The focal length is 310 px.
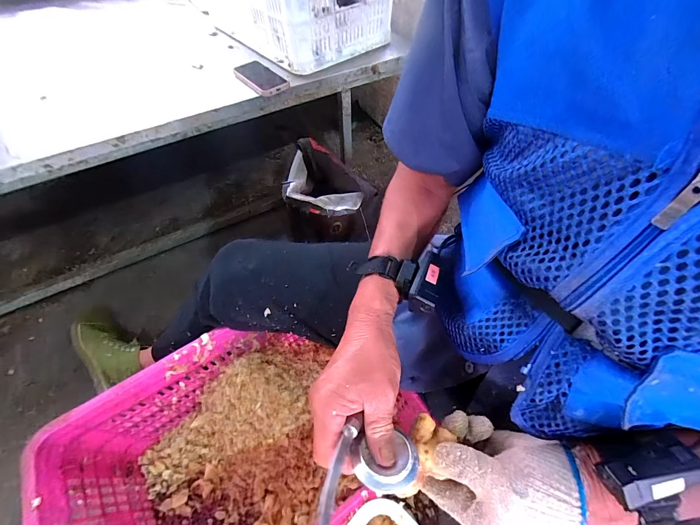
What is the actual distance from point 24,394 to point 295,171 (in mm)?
835

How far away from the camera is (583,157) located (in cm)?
20.1

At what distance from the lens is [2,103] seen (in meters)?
1.09

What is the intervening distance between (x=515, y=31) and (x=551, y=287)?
0.18m

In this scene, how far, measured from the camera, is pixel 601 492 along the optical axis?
0.27 metres

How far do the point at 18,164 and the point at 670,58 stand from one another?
3.004 ft

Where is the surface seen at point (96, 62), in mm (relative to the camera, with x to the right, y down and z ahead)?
(-910, -716, 1114)

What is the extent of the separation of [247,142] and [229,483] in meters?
1.04

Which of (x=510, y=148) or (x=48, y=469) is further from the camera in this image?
(x=48, y=469)

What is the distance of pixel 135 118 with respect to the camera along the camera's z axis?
1261mm

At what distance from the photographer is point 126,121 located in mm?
1271

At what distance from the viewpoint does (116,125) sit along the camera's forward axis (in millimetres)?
1283

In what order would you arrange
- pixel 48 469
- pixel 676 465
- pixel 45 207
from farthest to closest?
pixel 45 207 → pixel 48 469 → pixel 676 465

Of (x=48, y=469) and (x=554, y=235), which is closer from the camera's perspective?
(x=554, y=235)

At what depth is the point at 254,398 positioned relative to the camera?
1.954ft

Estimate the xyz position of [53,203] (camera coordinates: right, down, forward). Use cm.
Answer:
(-93.4, -18.7, 97.6)

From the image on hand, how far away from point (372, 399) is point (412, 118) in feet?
1.00

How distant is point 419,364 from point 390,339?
0.12 m

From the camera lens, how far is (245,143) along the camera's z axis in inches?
45.26

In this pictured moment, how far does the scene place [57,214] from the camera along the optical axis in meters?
1.01

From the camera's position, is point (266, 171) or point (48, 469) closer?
point (48, 469)

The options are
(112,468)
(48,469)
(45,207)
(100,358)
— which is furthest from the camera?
(45,207)

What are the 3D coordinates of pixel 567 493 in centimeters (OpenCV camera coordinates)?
(18.8, 20.0, 26.9)
